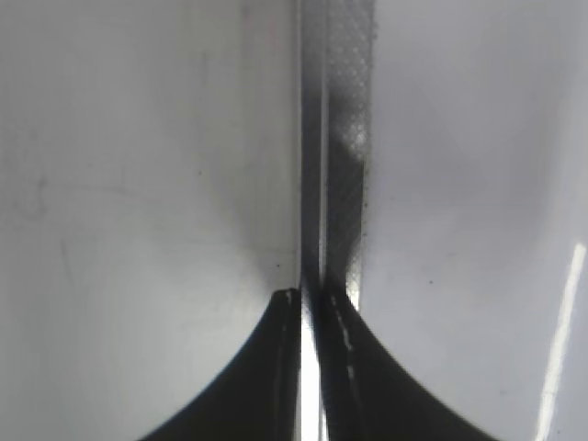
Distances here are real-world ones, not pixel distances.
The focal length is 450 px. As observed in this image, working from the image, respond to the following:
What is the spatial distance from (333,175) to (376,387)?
52 millimetres

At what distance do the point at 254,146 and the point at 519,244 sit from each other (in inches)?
2.92

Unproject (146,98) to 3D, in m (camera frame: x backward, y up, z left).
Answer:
(-0.106, 0.025, 0.035)

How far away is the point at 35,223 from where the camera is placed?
117 millimetres

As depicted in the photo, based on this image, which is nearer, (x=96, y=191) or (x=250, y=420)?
(x=250, y=420)

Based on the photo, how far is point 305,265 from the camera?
119 millimetres

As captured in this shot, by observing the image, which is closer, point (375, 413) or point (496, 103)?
point (375, 413)

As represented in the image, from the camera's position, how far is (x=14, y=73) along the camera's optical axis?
104mm

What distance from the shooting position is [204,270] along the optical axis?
12.2 centimetres

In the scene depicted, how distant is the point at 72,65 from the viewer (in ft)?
0.340

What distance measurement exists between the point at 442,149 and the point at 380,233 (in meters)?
0.026

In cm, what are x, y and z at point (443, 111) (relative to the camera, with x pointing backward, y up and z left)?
(-10.8, 2.2, -3.6)

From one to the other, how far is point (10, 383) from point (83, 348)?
2.7 centimetres

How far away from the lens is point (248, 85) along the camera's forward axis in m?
0.106

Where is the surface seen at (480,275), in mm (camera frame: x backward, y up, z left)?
(-123, -19, -50)

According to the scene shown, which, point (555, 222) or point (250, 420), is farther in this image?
point (555, 222)

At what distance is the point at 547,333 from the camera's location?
13.0 cm

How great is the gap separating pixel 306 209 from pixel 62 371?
0.087 m

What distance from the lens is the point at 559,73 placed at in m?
0.105

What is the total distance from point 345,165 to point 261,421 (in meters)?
0.064

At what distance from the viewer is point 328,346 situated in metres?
0.092
